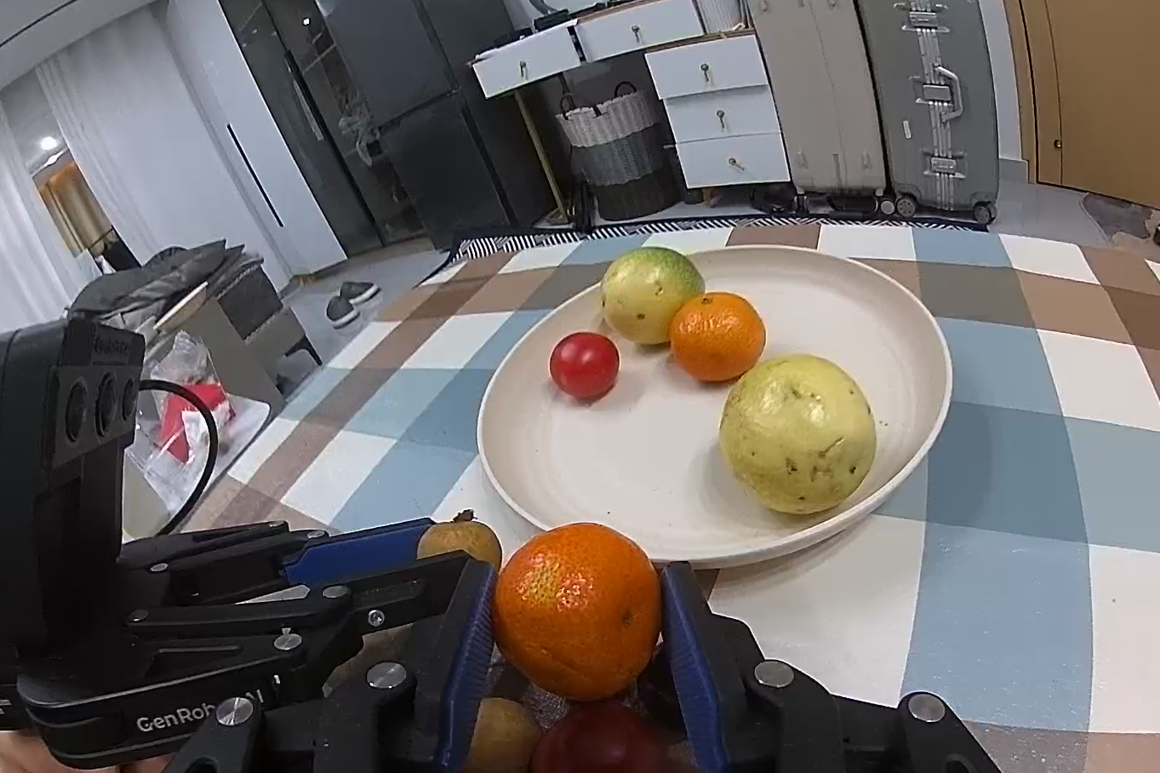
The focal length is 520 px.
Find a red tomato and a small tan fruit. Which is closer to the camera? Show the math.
Red tomato: pixel (585, 365), depth ≈ 26.0 cm
Small tan fruit: pixel (500, 738), depth ≈ 13.8 cm
Compare the depths: 13.8 < 26.0
Answer: small tan fruit
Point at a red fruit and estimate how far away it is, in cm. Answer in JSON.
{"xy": [600, 759], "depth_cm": 12.2}
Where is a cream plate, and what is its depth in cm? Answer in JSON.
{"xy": [906, 338], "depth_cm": 20.8}
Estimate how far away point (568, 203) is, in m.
2.29
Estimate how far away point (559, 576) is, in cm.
12.0
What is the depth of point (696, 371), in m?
0.24
